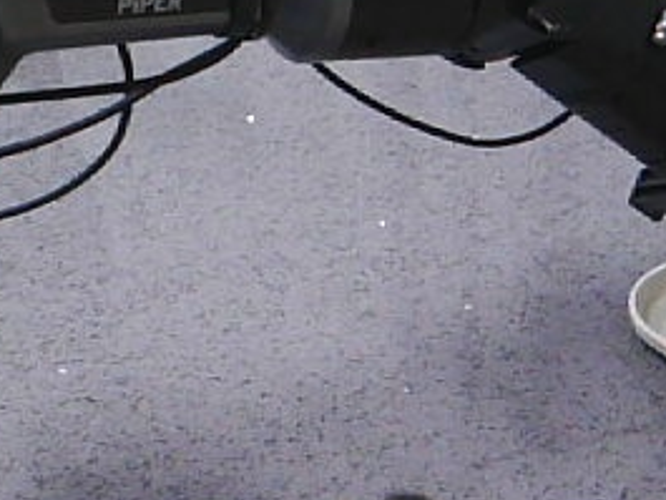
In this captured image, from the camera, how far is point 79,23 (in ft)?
1.241

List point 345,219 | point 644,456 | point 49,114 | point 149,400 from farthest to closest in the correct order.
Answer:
1. point 49,114
2. point 345,219
3. point 149,400
4. point 644,456

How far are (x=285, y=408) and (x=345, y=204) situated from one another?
0.166 metres

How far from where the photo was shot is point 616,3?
1.404ft

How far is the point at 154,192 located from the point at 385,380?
0.730ft

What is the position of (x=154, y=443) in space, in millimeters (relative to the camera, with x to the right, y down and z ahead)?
(-80, 87, 556)

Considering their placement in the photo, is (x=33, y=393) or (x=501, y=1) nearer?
(x=501, y=1)

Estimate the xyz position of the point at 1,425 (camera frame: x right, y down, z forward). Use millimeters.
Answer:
(-153, 81, 576)

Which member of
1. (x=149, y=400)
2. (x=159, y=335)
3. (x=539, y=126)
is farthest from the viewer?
(x=539, y=126)

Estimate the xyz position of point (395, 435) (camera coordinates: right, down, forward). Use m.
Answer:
(0.028, 0.082, 0.542)

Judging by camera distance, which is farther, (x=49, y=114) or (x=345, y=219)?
(x=49, y=114)

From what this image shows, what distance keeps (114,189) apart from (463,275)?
227 mm

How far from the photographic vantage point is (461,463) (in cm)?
52.5

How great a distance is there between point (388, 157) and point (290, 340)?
17.0 cm

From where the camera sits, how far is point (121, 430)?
56.4 centimetres

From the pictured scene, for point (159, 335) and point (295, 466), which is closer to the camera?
point (295, 466)

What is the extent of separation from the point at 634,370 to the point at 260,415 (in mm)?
171

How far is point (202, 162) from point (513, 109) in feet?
0.635

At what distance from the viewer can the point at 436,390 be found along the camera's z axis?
56.3cm

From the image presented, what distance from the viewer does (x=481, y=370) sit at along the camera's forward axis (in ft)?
1.872

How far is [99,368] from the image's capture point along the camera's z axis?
0.603 m

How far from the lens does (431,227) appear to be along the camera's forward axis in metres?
0.669

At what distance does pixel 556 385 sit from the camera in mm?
557
